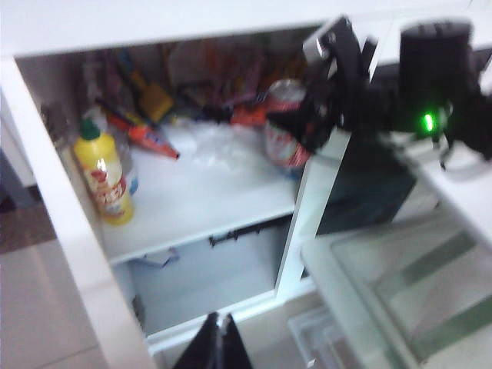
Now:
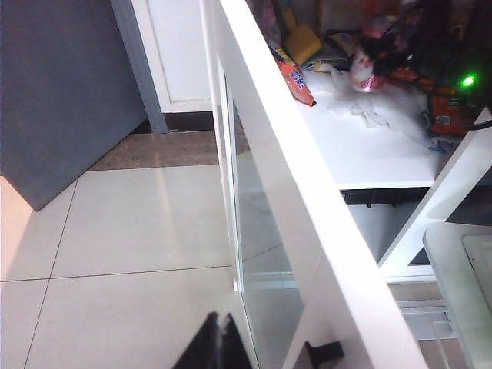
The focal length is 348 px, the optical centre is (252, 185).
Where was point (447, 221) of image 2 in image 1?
[316, 235]
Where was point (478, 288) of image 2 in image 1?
[351, 288]
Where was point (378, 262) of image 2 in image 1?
[275, 285]
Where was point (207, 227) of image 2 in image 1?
hidden
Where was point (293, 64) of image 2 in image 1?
[146, 125]
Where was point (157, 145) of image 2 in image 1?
[25, 222]
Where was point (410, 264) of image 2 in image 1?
[300, 279]
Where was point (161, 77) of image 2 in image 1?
[15, 150]
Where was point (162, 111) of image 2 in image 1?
[25, 185]
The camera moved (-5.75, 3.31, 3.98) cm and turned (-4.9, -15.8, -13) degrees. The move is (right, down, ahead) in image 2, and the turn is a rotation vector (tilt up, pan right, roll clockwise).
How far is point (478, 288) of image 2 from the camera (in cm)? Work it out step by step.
Match in image 1: (351, 288)
Lens distortion: small
Without the rotation = (351, 288) rotated by (4.9, 15.8, 13) degrees = (435, 299)
Disparity in x = 435 - 478 = -43 px
Pixels from centre = 435 - 252 = 183 px
Depth = (focal length * move right - pixels from centre * move ahead) / disparity = (348 * (-5.75) - 183 * 3.98) / (-43) = (-2001 - 728.34) / (-43) = -2729.34 / (-43) = 63.5 cm
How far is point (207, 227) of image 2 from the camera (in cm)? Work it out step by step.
Match in image 1: hidden, so can't triangulate
Depth by eye ~ 115.8 cm
